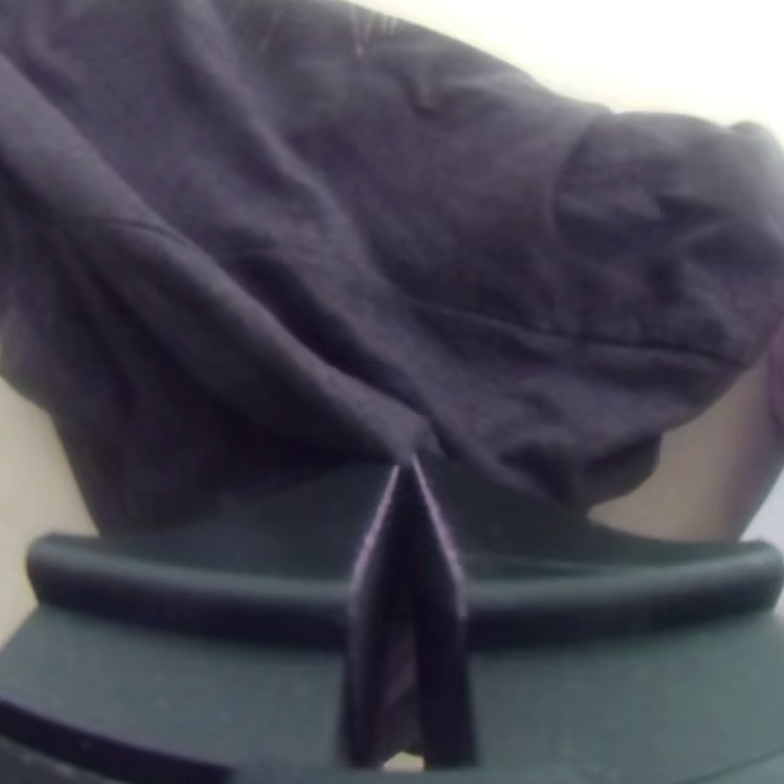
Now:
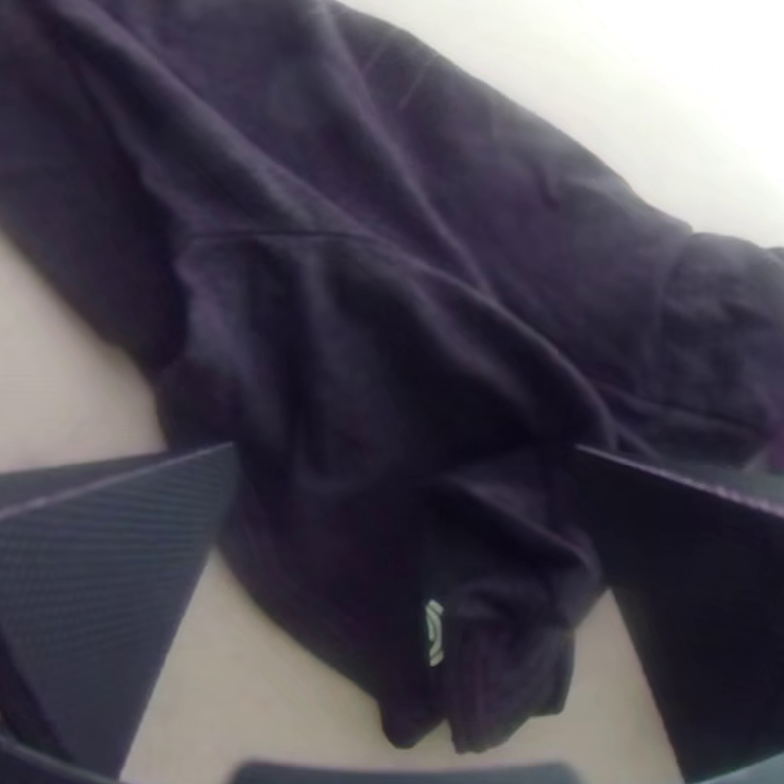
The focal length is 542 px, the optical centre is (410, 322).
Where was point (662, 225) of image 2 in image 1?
[558, 110]
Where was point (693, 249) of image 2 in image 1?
[602, 132]
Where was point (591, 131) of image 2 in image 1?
[488, 28]
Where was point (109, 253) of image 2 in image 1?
[4, 257]
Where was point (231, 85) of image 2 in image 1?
[104, 71]
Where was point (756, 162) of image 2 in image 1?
[713, 34]
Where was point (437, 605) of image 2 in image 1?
hidden
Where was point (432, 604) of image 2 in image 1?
hidden
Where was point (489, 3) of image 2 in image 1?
out of view
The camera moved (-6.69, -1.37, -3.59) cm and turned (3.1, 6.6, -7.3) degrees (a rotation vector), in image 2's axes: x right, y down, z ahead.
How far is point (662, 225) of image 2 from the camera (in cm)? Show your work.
In image 1: (558, 110)
Lens distortion: too large to triangulate
Estimated depth ~ 20.2 cm
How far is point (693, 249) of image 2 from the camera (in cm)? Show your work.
In image 1: (602, 132)
Lens distortion: too large to triangulate
Estimated depth ~ 19.6 cm
